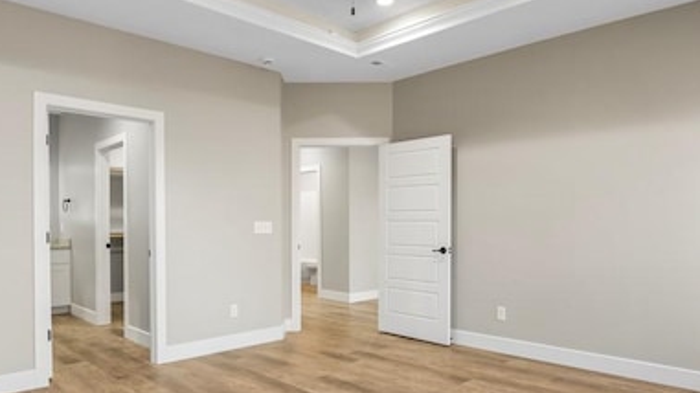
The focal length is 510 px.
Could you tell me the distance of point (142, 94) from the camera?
4525 millimetres

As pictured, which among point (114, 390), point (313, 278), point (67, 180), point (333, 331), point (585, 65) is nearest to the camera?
point (114, 390)

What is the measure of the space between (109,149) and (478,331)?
4.74m

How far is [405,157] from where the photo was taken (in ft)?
18.8

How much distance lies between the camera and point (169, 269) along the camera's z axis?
15.2 ft

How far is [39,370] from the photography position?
3.74 metres

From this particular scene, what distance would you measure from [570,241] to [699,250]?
958 millimetres

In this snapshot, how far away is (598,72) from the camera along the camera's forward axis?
446 cm

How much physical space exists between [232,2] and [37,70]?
1582 mm

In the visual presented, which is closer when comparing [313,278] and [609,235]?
[609,235]

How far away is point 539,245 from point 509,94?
1482 mm

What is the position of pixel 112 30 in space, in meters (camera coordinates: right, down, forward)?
(-2.01, -1.40, 4.37)

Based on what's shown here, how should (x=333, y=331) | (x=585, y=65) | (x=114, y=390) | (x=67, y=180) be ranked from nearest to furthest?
(x=114, y=390) < (x=585, y=65) < (x=333, y=331) < (x=67, y=180)

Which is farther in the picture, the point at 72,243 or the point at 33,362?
the point at 72,243

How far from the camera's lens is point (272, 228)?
5445mm

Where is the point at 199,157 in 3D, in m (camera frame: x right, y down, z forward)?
(-1.46, -0.37, 4.91)

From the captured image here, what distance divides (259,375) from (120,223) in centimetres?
521

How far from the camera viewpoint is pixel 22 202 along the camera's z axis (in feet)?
12.4

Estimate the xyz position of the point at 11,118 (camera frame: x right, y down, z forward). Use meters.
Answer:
(-2.52, -0.57, 3.77)

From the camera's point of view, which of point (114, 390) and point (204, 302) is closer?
point (114, 390)

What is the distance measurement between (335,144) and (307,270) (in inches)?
189

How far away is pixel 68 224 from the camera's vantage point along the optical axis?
272 inches

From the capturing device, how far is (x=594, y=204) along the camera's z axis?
14.5 ft
